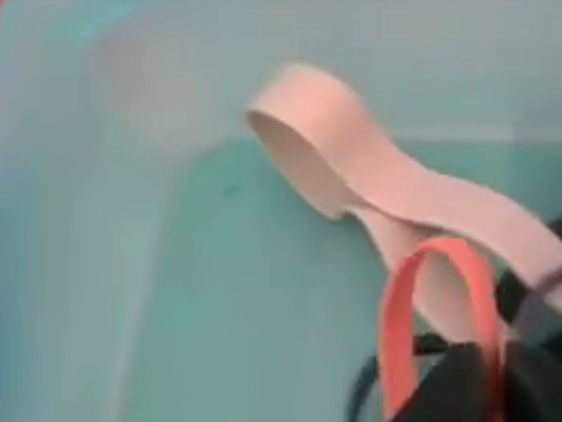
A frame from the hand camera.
Question: How much distance separates the camera from the surface at x=522, y=221? Reply in plain English.
Answer: Close to 0.143 m.

Question: Camera-to-surface at x=80, y=5 range? Reply in plain English.
Answer: Roughly 0.169 m.

Question: I want to know how far the surface at x=177, y=364 is from the camera. Reply in plain English.
Answer: About 0.188 m from the camera.

